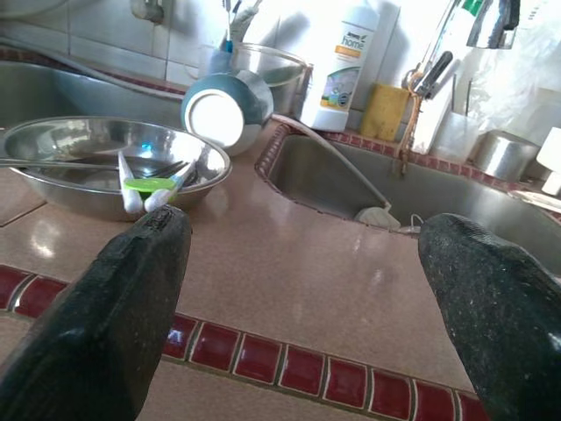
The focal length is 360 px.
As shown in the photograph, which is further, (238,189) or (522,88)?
(522,88)

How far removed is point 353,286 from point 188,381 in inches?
4.12

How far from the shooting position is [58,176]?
9.01 inches

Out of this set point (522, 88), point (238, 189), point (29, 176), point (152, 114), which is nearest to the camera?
point (29, 176)

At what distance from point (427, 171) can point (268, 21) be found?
369 millimetres

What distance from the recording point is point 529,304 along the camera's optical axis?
6.2 centimetres

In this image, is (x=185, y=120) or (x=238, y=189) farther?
(x=185, y=120)

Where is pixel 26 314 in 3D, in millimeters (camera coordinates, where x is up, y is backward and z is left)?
(-45, -151, 109)

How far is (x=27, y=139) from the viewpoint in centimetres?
23.6

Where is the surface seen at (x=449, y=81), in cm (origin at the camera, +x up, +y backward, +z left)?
(19.6, -54.6, -26.0)

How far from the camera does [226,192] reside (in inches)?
11.29

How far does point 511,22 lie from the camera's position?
39.2 centimetres

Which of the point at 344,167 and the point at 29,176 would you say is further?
the point at 344,167

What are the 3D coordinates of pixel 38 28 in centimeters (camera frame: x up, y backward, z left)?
(32.8, -64.6, 44.5)

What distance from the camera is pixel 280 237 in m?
0.241

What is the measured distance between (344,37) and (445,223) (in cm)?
49.2

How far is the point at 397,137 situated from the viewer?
2.068 ft

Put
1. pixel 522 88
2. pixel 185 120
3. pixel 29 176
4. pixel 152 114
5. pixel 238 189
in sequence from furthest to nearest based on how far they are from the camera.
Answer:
pixel 152 114
pixel 522 88
pixel 185 120
pixel 238 189
pixel 29 176

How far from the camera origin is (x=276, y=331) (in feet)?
0.537

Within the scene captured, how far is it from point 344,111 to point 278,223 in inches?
14.62

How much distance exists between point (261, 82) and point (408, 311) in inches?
11.29

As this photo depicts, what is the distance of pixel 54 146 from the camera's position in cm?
25.3

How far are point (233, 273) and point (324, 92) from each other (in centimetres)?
41.9
